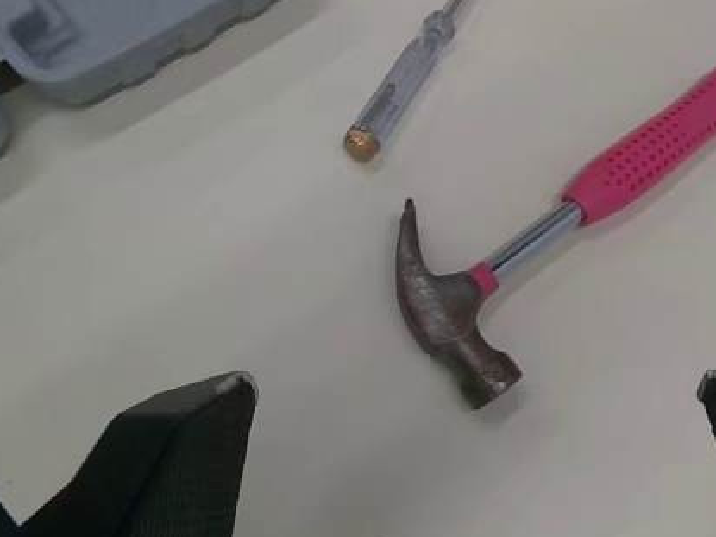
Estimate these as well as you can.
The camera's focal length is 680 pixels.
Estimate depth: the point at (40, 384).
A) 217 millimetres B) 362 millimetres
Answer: A)
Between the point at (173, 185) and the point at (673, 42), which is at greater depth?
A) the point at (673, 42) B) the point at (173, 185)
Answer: A)
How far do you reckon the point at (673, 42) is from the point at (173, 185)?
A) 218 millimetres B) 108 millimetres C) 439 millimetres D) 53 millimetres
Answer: A)
